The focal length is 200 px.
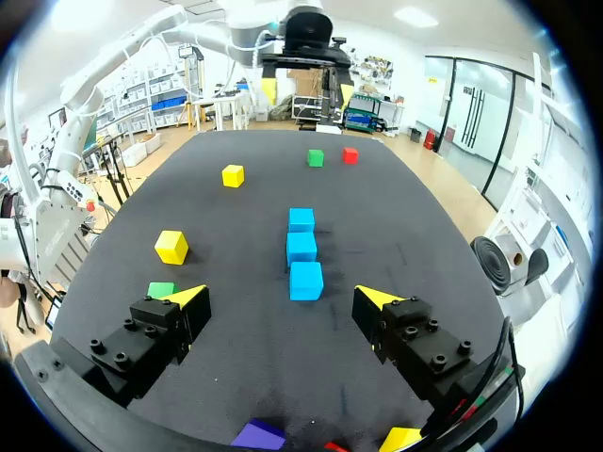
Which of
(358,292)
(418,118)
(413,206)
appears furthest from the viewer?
(418,118)

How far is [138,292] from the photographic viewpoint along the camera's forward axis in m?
0.177

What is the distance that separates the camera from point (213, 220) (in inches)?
11.11

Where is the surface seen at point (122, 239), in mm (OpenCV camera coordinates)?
(-263, 33, 236)

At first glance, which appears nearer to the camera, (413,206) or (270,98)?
(270,98)

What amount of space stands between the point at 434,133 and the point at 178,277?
4.935 m

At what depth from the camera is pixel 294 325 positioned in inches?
6.81

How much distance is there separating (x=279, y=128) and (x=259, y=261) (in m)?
3.447

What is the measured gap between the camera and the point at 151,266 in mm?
208

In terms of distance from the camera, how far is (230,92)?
2.067m

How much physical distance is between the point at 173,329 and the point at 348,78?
0.318 meters

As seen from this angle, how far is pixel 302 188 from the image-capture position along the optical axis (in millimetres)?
359

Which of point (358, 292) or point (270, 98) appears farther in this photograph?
point (270, 98)

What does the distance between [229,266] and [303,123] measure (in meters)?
3.694

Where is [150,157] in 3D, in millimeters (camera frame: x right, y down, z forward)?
(-2056, -913, 2353)

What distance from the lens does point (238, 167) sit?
35.2 cm

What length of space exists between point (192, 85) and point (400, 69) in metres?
4.582

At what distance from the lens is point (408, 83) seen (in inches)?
124.81

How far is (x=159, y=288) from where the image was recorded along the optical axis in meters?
0.157

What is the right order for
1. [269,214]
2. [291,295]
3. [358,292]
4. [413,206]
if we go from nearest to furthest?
[358,292], [291,295], [269,214], [413,206]

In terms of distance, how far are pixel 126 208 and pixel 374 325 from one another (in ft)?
1.379

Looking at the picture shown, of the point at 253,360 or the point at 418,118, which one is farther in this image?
the point at 418,118

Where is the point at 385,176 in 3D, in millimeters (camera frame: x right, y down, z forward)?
(230, -100, 424)
